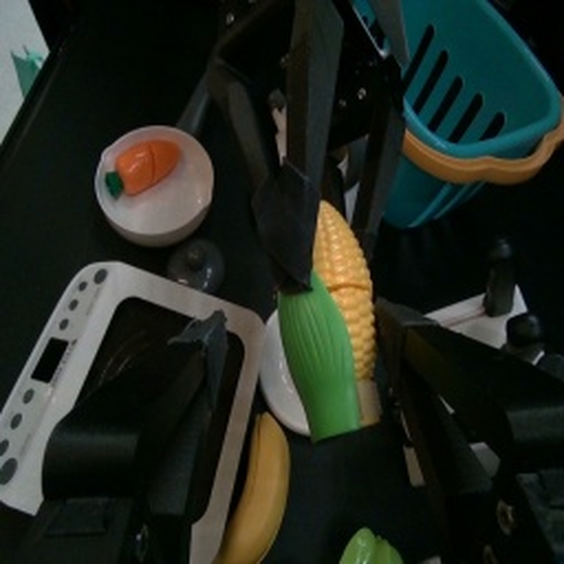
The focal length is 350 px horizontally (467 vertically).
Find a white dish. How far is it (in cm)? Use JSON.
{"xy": [166, 214], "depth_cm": 34.7}
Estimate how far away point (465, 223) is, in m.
0.403
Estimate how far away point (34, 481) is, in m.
0.226
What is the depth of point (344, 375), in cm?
12.4
